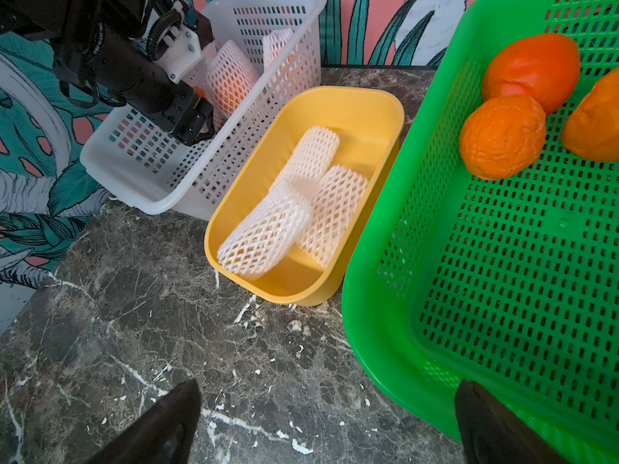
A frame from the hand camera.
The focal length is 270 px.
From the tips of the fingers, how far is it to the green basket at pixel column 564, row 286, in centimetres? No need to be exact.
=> Distance from the claw tips to the green basket at pixel column 564, row 286 is estimated at 24 cm.
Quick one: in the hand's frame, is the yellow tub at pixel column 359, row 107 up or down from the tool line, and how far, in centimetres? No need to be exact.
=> The TCP, moving up or down in gripper coordinates to center on the yellow tub at pixel column 359, row 107, needs to go 8 cm up.
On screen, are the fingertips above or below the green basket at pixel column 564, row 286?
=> The fingertips appear below the green basket at pixel column 564, row 286 in the picture.
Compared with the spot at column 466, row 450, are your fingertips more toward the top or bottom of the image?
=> The fingertips are closer to the top edge than the spot at column 466, row 450.
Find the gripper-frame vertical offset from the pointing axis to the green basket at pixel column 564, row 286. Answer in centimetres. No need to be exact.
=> In the gripper's frame, the vertical correction needed to align with the green basket at pixel column 564, row 286 is 4 cm down.
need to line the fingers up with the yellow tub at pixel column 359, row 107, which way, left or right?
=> In this image, the yellow tub at pixel column 359, row 107 sits on the gripper's right.
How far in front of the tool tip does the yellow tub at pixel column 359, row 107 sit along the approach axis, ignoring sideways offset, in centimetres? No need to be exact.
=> The fingertips would come level with the yellow tub at pixel column 359, row 107 after a forward move of 30 cm.
